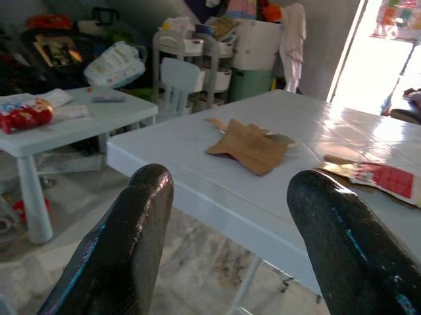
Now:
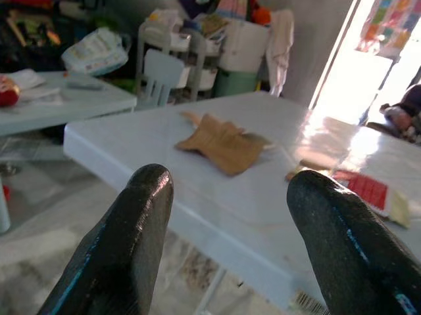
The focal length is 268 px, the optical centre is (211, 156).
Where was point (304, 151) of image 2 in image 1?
[327, 147]
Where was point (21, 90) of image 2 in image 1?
[54, 109]
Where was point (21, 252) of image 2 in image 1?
[65, 258]
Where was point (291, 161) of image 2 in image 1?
[316, 156]
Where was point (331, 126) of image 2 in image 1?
[352, 119]
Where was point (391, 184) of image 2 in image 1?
[417, 172]
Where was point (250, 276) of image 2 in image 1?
[288, 265]
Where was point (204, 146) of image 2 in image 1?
[232, 149]
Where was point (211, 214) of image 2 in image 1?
[247, 212]
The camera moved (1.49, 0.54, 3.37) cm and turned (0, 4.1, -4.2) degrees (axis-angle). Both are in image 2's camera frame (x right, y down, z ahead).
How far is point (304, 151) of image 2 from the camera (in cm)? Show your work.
Match in image 1: (327, 147)
Lens distortion: small
With the camera's turn undone = (327, 147) rotated by (0, -4.1, 4.2) degrees = (305, 155)
Shift in y = 155 − 151 = 4 px, too small to triangulate
Estimated depth ≈ 52.7 cm
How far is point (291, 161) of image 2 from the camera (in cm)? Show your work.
Match in image 1: (316, 156)
Lens distortion: small
With the camera's turn undone = (316, 156) rotated by (0, -4.1, 4.2) degrees = (294, 163)
Shift in x = 294 − 291 = 3 px, too small to triangulate
Estimated depth ≈ 46.6 cm
